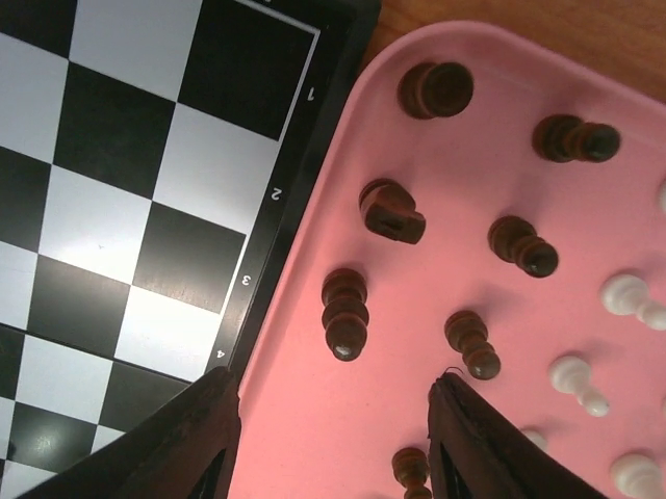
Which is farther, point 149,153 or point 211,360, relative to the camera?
point 211,360

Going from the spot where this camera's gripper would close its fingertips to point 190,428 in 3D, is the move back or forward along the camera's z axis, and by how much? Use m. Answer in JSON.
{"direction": "back", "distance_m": 0.029}

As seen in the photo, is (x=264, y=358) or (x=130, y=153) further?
(x=264, y=358)

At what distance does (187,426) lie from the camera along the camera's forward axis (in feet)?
0.216

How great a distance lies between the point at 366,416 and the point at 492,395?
2.11 inches

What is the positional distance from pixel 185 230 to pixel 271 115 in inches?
1.82

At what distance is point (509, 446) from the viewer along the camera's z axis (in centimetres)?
6.0

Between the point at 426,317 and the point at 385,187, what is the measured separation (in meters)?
0.058

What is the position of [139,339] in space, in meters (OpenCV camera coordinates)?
(-0.070, 0.033, 0.146)

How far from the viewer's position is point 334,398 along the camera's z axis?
0.170 metres

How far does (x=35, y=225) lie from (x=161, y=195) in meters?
0.044

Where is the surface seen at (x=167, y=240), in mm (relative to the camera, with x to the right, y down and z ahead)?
(-55, -3, 134)

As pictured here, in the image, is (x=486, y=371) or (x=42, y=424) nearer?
(x=486, y=371)

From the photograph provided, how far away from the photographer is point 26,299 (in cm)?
14.1

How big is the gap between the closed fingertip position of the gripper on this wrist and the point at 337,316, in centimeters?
3.0

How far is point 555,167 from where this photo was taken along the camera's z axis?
138 millimetres

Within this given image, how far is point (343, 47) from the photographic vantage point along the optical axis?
11.5 cm

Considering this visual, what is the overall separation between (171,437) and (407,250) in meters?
0.104

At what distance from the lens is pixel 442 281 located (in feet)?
0.500

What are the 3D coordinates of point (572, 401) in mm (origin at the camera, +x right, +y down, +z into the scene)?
(101, 65, 171)

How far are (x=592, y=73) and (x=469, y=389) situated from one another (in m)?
0.102

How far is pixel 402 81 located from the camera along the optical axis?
5.01 inches

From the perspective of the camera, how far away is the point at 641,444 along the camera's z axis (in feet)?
0.585

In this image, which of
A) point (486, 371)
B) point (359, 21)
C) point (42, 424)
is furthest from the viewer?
point (42, 424)

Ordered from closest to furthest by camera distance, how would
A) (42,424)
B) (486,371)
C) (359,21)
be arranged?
1. (359,21)
2. (486,371)
3. (42,424)

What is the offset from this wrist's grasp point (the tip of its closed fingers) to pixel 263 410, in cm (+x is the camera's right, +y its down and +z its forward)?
(-3.1, 3.5, 7.7)

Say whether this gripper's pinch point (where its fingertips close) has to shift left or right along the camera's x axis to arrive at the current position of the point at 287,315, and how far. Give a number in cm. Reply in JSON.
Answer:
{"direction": "left", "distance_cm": 1.9}
